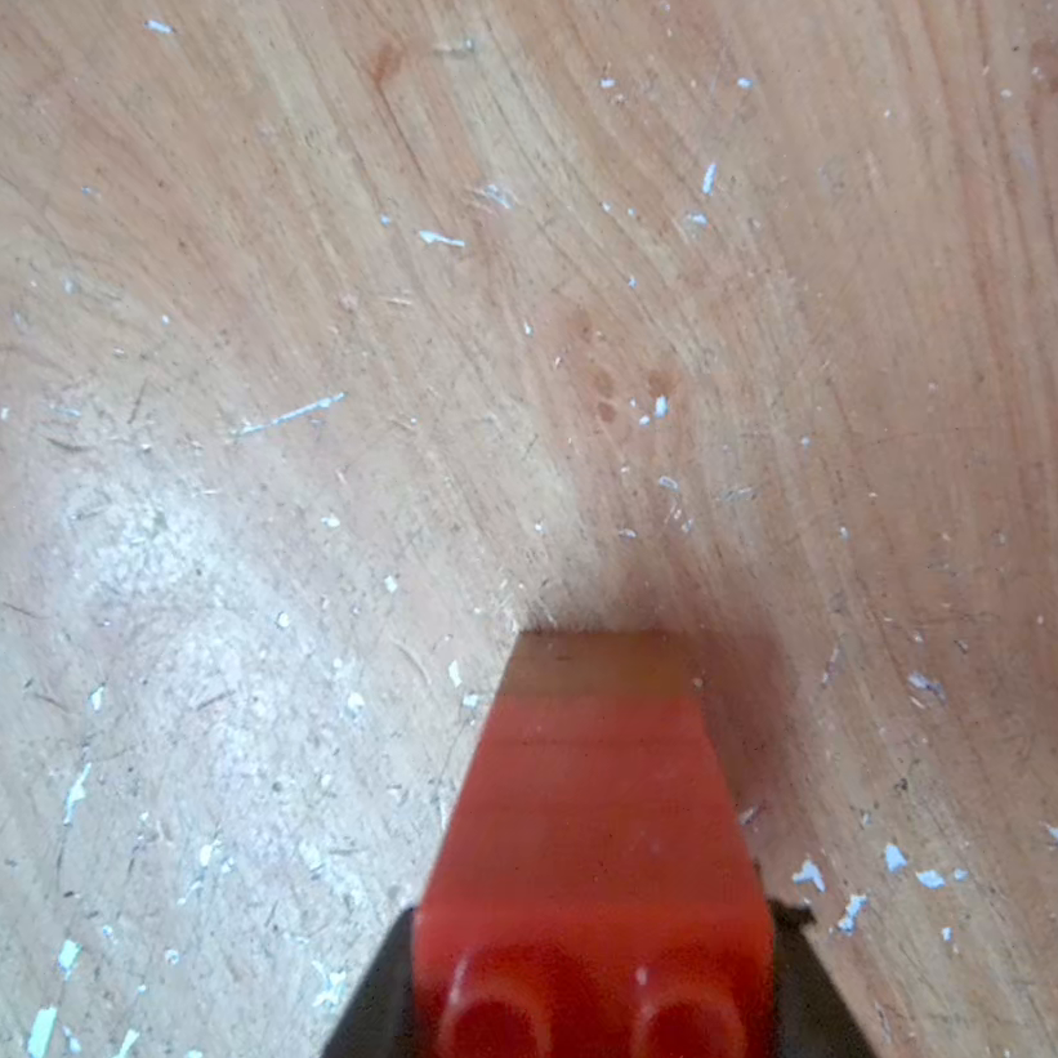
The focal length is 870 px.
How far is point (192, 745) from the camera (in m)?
0.179
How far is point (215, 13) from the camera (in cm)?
17.4
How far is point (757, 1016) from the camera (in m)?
0.067
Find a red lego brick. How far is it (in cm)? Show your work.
Position in the image: (588, 927)
Opposite edges: (414, 943), (771, 943)
Size in the image = 771 - 414 = 357 px
Real size ≈ 2.8 cm
Distance = focal length * real size / size in the image = 870 * 2.8 / 357 = 6.8 cm
